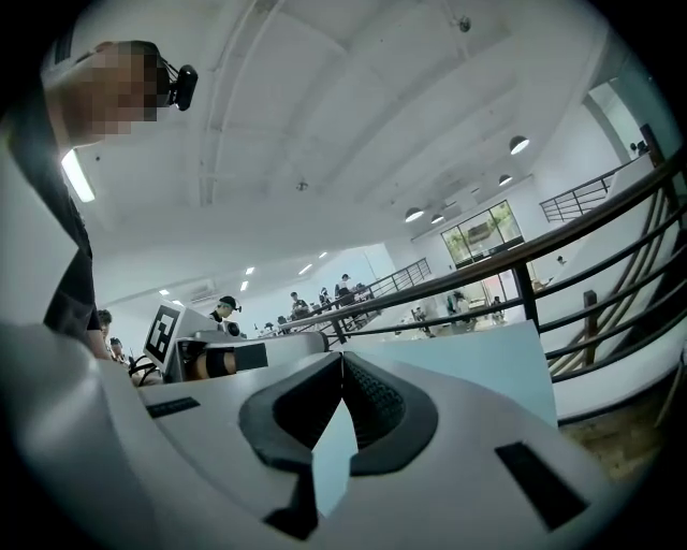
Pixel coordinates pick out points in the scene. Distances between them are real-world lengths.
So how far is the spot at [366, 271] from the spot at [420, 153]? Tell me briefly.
My estimate is 3.88m.
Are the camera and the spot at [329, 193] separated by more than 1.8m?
Yep
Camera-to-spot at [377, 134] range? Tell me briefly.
Depth: 2.67m.
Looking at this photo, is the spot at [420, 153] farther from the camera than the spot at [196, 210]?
Yep
